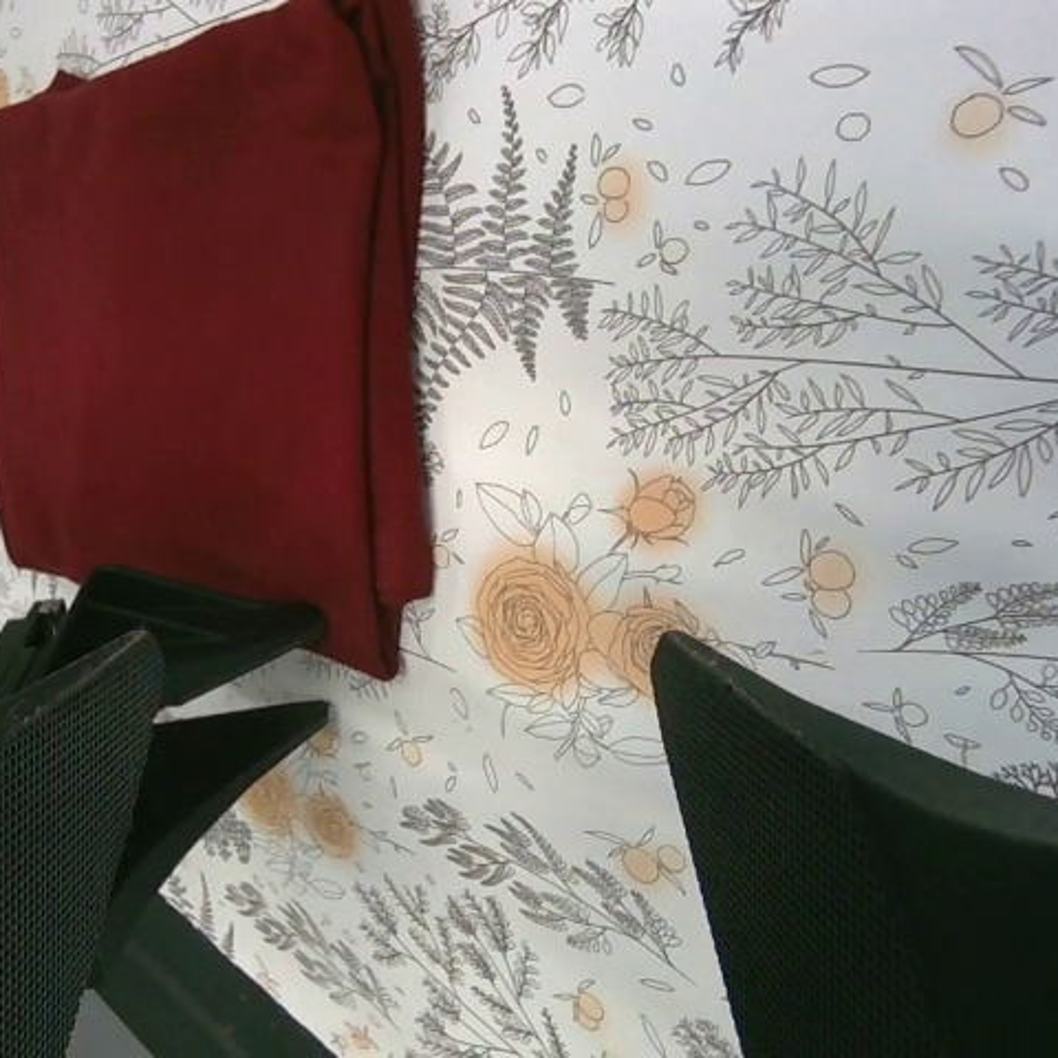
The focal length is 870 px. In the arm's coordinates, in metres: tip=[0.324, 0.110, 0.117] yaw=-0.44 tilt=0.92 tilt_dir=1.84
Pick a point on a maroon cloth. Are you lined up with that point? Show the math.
Maroon cloth: at (203, 208)
Where the gripper would land if lowered straight down: (672, 545)
Offset right in the image: about -0.177 m
Offset up in the image: about 0.098 m
Image right, in the arm's axes = (cos(yaw), sin(yaw)) = (cos(-0.44), sin(-0.44)) = (0.905, -0.426)
Image up, in the arm's axes = (-sin(yaw), cos(yaw)) = (0.426, 0.905)
Move = offset right * image right + offset up * image up = -0.177 * (0.905, -0.426) + 0.098 * (0.426, 0.905) = (-0.118, 0.164) m
Goal = tip + move = (0.324, 0.110) + (-0.118, 0.164) = (0.206, 0.274) m
Distance to move = sqrt((-0.118)^2 + 0.164^2) = 0.202 m
Lined up (within 0.02 m)? 0.202 >= 0.02, so no
